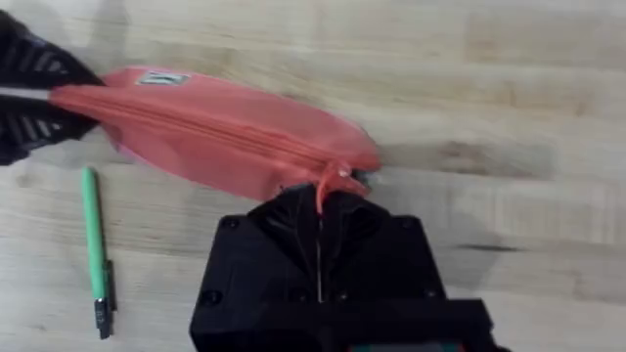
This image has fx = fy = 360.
> How far does pixel [555, 97] lie from the point of view of this shot, in centimetres?
29
> How far does pixel [543, 57] lie from the point of view of this shot, in centimetres?
29
> How far does pixel [213, 28] lie from the point of view of this shot, in centimetres?
31
> How far does pixel [516, 65] lie from the point of view of this shot, in centimetres?
29
> How far does pixel [478, 266] lie from the point of view of this shot, in centimetres?
29
> How far does pixel [106, 141] lie from the point of view of this shot, in centimetres?
32
